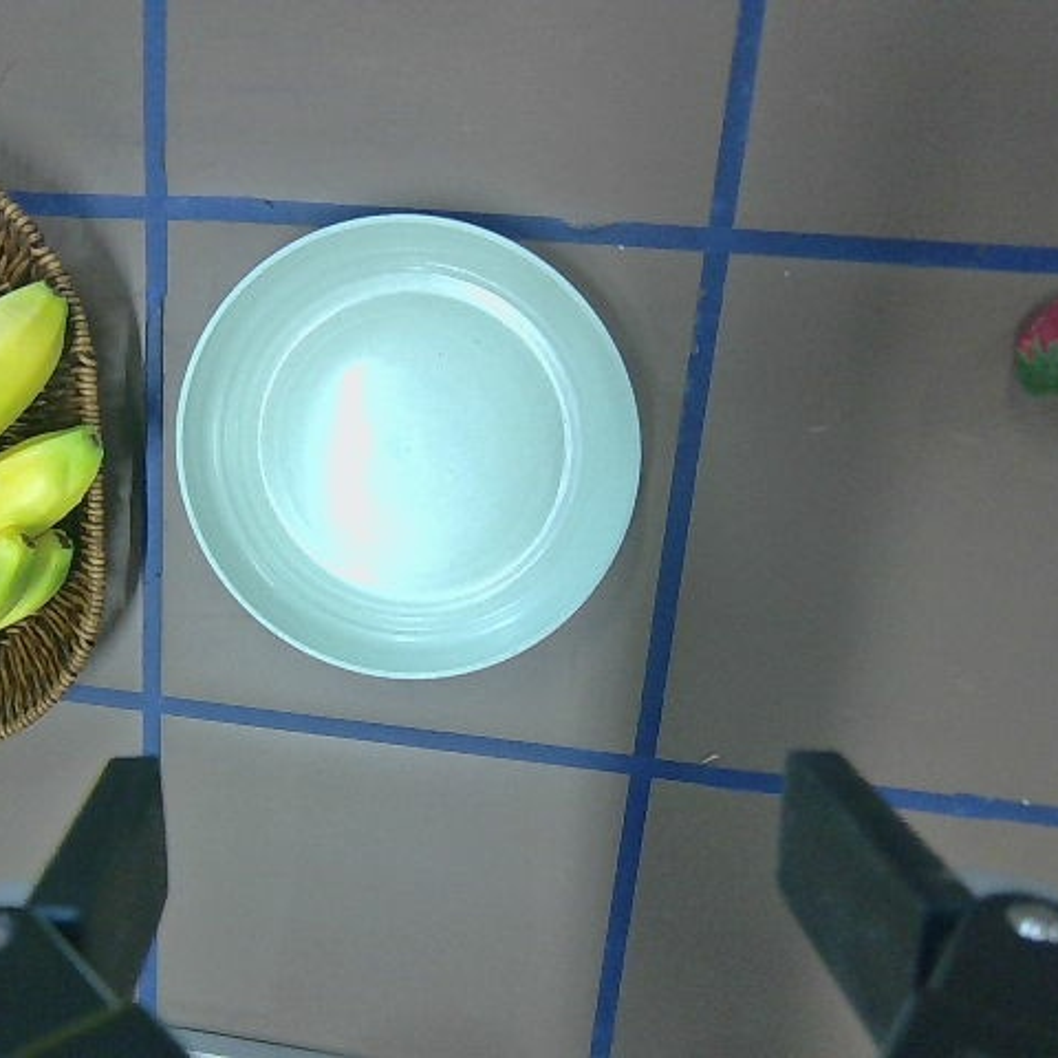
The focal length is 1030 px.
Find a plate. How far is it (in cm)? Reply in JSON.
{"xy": [406, 441], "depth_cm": 44.8}
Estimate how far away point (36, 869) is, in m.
0.54
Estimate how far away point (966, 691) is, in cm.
44.6
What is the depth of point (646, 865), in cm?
48.9
